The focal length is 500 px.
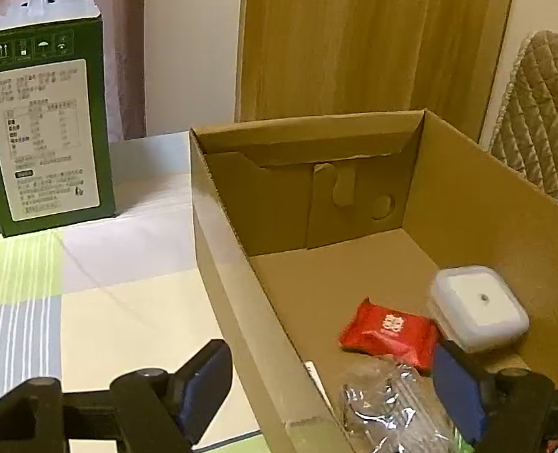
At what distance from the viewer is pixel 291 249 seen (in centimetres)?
45.6

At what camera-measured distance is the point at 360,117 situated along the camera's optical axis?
0.40 m

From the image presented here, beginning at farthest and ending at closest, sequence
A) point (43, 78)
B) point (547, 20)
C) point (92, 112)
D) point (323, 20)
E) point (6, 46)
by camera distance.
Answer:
point (547, 20) > point (323, 20) > point (92, 112) > point (43, 78) > point (6, 46)

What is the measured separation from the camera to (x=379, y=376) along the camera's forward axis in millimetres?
340

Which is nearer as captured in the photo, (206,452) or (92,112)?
(206,452)

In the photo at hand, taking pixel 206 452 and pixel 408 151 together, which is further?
pixel 408 151

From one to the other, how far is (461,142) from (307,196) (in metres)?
0.14

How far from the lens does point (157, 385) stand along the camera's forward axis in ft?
0.34

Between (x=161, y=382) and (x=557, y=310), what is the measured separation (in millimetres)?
305

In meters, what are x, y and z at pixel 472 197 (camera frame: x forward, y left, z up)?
(0.386, -0.158, 0.024)

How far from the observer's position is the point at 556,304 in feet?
1.02

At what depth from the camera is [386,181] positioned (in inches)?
17.80

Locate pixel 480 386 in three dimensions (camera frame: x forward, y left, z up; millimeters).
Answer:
(97, -43, -35)

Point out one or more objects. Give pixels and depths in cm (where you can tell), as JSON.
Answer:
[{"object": "red packet", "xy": [391, 335], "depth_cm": 34.7}, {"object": "white square case", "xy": [479, 308], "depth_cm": 32.7}, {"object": "clear plastic bottle", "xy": [396, 420]}, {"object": "checked cloth", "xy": [73, 297], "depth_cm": 39.3}]

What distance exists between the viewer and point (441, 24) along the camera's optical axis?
74.4 centimetres

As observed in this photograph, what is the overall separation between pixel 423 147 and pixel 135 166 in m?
0.34

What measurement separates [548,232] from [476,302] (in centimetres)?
7.2

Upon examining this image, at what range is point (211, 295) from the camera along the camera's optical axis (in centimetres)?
38.9
